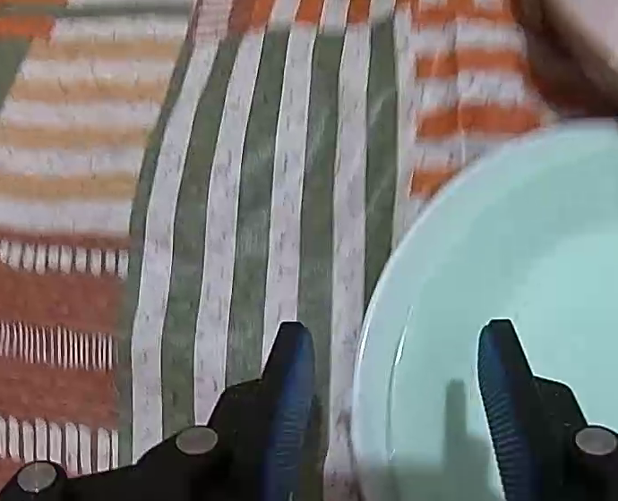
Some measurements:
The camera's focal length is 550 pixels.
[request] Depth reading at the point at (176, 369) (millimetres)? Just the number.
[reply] 190
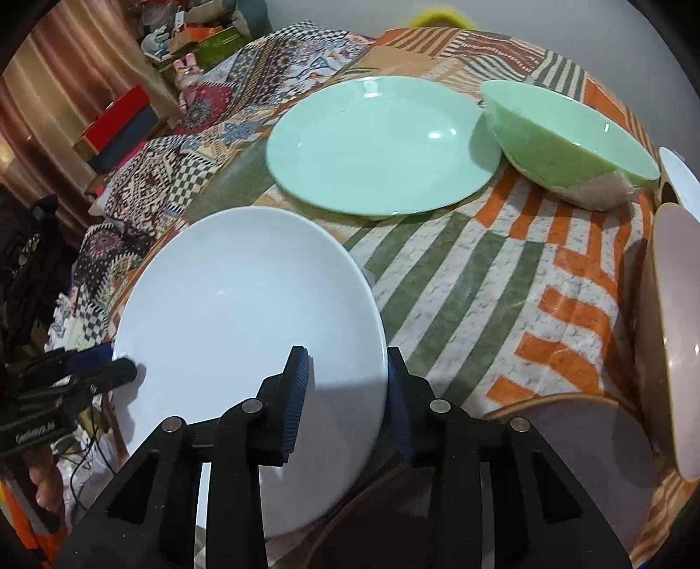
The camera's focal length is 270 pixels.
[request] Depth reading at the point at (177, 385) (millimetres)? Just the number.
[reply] 141
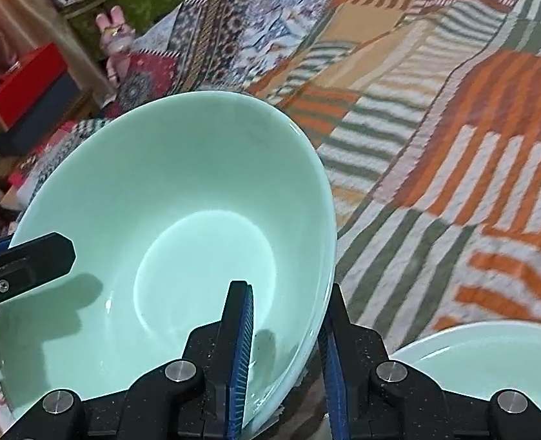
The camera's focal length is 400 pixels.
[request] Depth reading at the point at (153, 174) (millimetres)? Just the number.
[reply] 175
